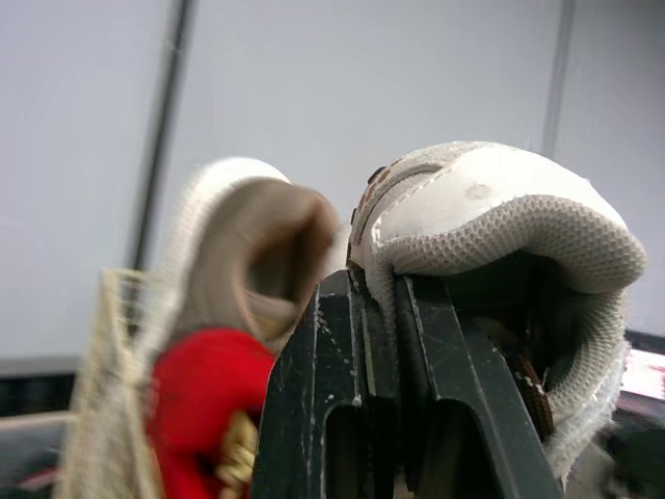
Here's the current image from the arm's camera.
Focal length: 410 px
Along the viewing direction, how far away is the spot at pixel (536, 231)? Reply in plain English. I'd say 65 millimetres.
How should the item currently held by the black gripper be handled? It should be gripped firmly but gently and lowered slowly so that its fabric is not damaged.
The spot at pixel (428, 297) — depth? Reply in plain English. The depth is 67 millimetres.
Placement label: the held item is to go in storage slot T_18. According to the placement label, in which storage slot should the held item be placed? Slot T_18
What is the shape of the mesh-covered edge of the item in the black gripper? The edge is rounded and curves around an opening.
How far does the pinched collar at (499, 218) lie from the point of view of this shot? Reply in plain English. About 65 millimetres.
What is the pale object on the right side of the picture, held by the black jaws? A shoe
